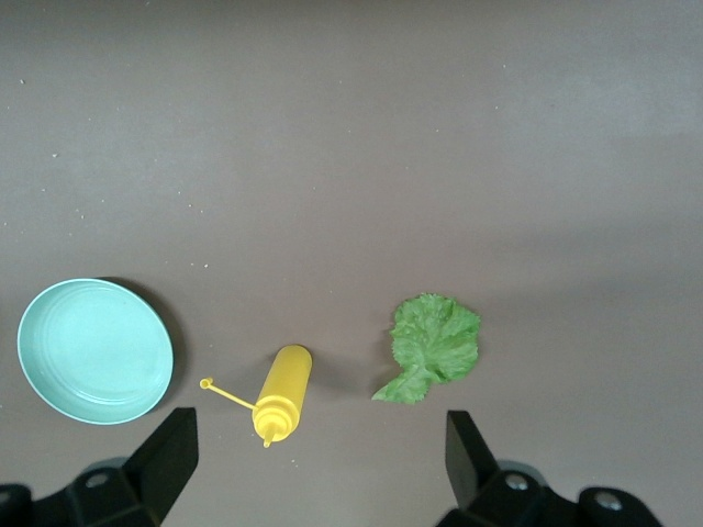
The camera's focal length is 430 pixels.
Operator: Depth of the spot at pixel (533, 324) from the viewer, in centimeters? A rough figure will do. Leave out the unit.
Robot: 54
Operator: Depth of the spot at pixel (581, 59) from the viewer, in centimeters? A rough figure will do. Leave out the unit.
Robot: 48
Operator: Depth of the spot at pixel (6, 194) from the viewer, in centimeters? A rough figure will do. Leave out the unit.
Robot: 53
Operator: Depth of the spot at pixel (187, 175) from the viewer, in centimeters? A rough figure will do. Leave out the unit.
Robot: 52
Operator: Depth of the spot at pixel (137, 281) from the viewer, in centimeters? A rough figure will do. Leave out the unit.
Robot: 54
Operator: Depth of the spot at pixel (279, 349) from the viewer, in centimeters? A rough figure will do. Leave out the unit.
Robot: 56
